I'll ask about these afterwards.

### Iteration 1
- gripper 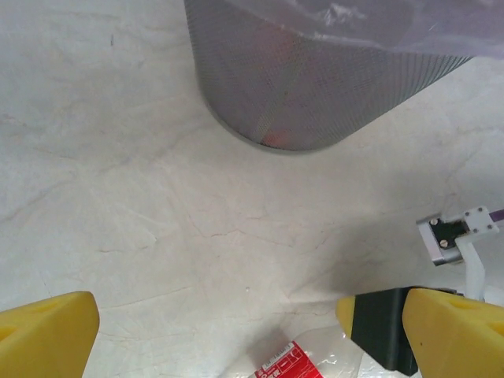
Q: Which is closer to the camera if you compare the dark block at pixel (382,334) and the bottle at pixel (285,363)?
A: The dark block.
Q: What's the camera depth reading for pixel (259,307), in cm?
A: 31.1 centimetres.
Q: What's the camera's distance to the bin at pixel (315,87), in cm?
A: 19.6 centimetres.

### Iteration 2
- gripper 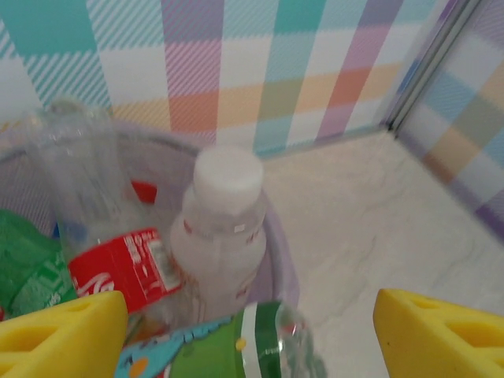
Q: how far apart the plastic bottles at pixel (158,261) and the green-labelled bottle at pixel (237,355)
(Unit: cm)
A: 10.6 centimetres.
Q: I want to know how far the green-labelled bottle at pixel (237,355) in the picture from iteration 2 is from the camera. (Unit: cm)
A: 10.9 centimetres.

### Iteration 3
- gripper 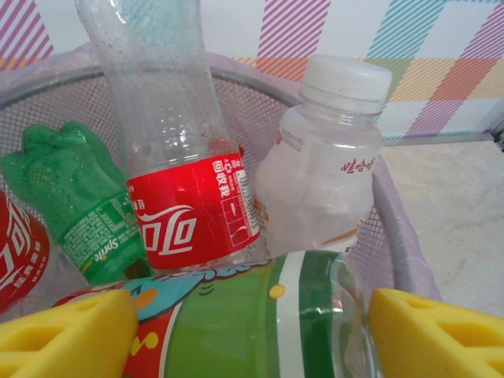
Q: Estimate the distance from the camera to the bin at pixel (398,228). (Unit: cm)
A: 16.5 centimetres.
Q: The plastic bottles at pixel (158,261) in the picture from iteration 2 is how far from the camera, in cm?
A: 20.0 centimetres.
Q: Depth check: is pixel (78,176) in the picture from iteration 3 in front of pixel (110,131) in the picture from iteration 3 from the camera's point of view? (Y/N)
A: Y.
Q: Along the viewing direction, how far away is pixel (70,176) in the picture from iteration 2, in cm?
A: 21.4 centimetres.
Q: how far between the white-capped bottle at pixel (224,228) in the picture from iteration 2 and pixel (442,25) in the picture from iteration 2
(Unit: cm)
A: 73.4 centimetres.
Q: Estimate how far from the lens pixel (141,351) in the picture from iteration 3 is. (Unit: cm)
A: 8.8 centimetres.
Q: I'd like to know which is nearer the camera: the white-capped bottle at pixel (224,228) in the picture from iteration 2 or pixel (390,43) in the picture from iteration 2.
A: The white-capped bottle at pixel (224,228) in the picture from iteration 2.
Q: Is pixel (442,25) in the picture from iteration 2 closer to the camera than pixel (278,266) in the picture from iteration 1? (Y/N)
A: N.
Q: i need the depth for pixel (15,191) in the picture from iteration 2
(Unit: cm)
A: 26.3 centimetres.
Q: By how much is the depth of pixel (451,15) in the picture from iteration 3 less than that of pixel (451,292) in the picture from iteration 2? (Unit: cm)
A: 8.0 centimetres.
